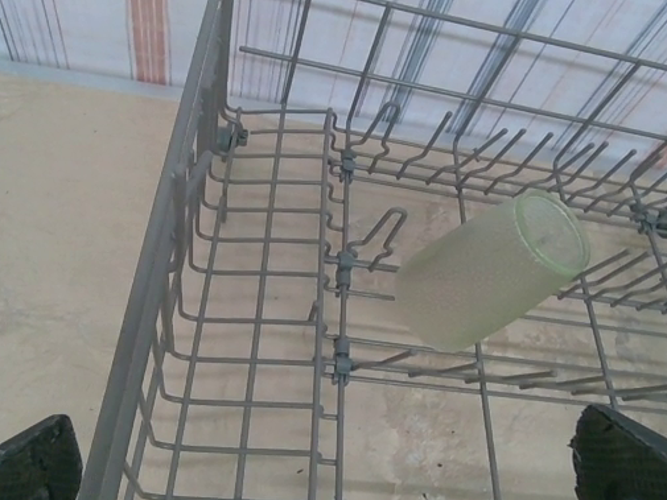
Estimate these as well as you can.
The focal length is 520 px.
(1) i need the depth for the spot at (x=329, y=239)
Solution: 18.3 inches.
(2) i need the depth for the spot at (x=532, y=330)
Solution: 18.1 inches.
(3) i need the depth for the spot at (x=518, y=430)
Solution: 16.0 inches.
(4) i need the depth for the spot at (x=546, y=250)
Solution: 11.9 inches.
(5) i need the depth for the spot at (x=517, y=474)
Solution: 15.2 inches.
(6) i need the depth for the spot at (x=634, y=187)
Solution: 22.2 inches.
